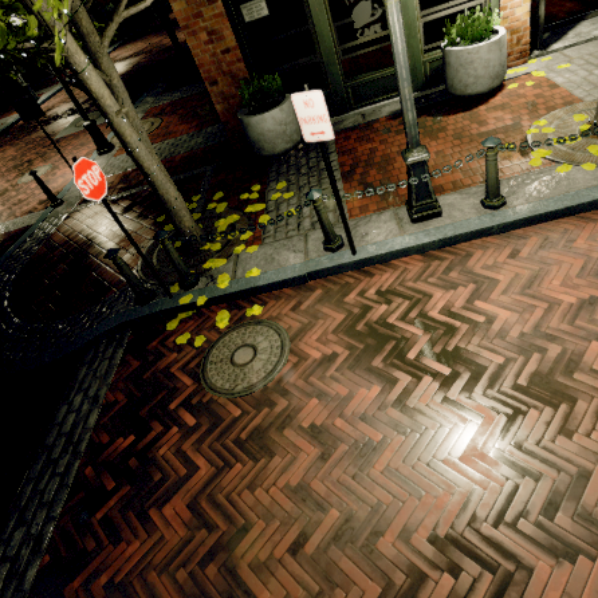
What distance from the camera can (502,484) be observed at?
3080 mm

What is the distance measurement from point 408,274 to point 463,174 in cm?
193

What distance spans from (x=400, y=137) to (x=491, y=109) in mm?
1528

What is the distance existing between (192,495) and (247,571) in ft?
2.74

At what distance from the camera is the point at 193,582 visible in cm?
331

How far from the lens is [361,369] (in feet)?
13.6

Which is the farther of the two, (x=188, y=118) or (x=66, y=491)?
(x=188, y=118)

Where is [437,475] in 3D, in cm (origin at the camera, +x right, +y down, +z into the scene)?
(105, 131, 327)

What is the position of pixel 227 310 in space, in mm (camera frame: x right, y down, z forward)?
(-892, 126, 5430)

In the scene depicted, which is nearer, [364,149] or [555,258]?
[555,258]

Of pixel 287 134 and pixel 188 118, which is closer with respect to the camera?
pixel 287 134

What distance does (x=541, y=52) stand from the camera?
298 inches

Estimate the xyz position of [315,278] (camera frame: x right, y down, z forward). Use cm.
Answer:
(21, -27, 529)

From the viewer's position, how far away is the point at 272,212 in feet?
21.4

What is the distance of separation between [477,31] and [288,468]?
693cm

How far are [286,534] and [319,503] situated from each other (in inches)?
12.8

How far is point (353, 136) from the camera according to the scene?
7.66 meters

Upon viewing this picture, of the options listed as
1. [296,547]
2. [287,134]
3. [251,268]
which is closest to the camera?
[296,547]

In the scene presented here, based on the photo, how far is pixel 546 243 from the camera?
179 inches

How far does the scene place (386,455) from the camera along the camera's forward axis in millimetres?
3495

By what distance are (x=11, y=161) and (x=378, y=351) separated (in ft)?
52.0

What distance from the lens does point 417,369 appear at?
396cm

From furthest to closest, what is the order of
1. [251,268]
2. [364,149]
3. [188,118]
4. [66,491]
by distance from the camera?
[188,118], [364,149], [251,268], [66,491]
